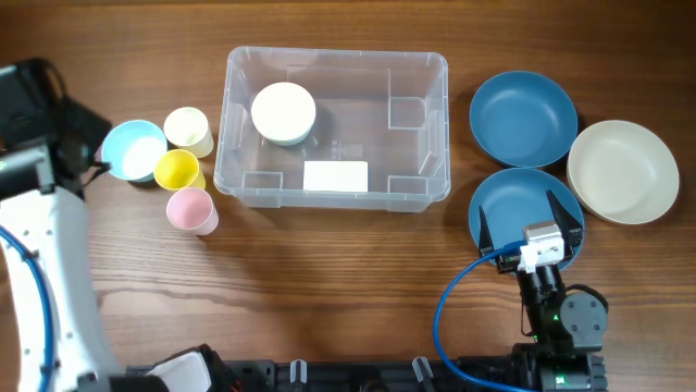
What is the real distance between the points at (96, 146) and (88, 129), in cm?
2.3
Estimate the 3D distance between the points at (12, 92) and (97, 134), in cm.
14.9
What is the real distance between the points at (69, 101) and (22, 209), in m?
0.224
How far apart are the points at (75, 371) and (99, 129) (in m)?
0.341
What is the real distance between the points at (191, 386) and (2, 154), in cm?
35.0
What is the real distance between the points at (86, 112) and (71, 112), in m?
0.017
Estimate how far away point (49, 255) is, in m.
0.419
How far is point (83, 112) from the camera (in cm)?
61.4
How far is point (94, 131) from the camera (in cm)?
62.3
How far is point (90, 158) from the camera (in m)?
0.628
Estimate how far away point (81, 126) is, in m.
0.617
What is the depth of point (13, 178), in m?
0.440
